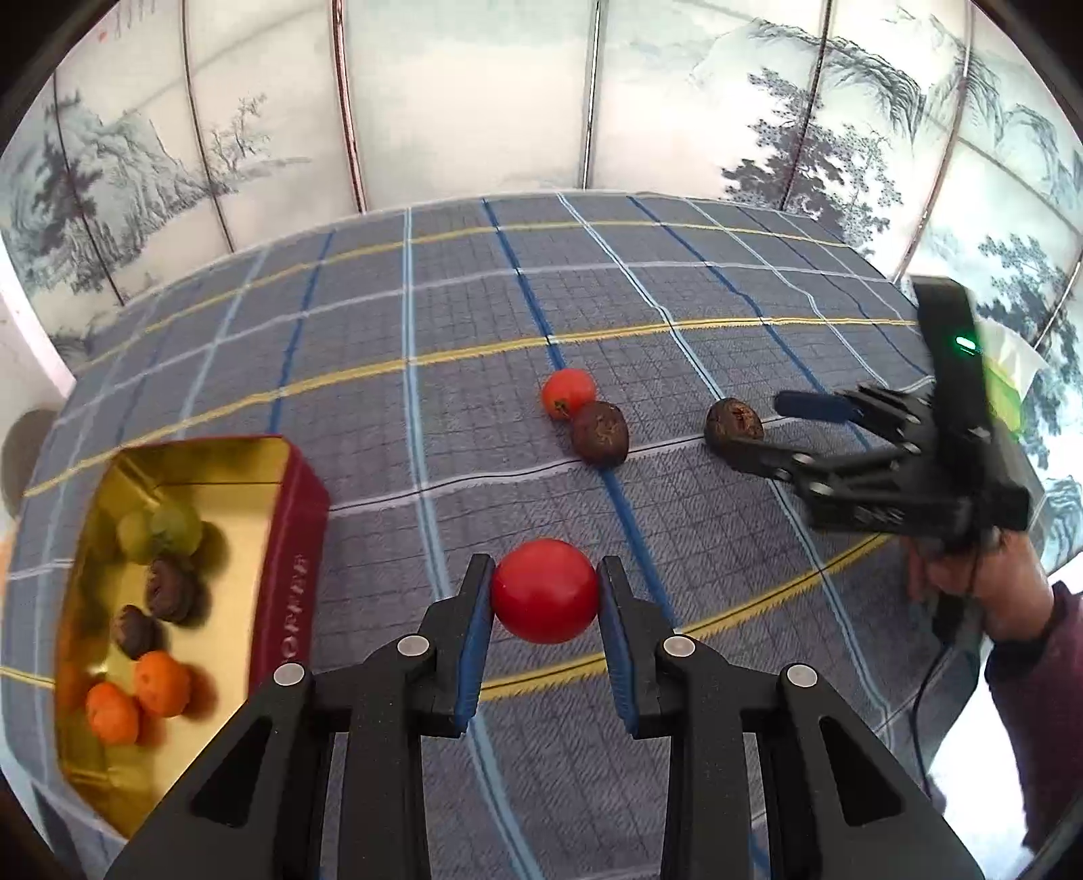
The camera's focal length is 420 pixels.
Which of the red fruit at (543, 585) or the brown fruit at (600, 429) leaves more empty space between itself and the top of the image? The red fruit
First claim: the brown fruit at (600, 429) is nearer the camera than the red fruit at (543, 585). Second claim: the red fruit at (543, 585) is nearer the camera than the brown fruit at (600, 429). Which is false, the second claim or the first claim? The first claim
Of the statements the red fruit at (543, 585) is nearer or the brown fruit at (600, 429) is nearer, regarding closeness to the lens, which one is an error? The brown fruit is nearer
